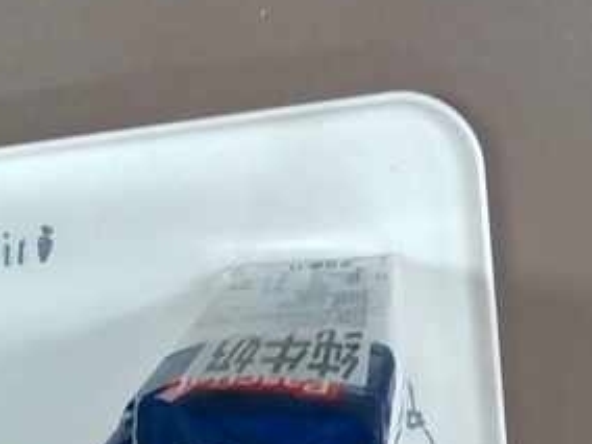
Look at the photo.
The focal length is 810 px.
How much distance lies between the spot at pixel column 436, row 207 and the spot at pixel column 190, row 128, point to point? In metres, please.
0.107 m

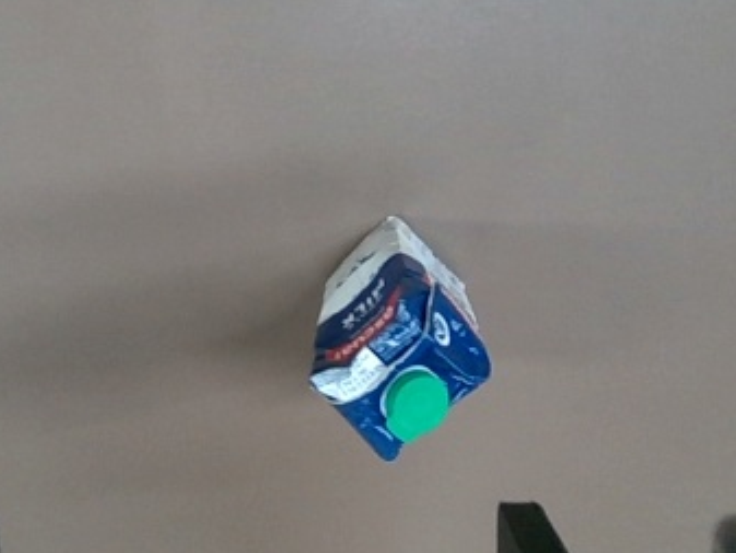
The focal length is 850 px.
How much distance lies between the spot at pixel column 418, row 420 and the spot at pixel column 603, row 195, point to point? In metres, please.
0.258 m

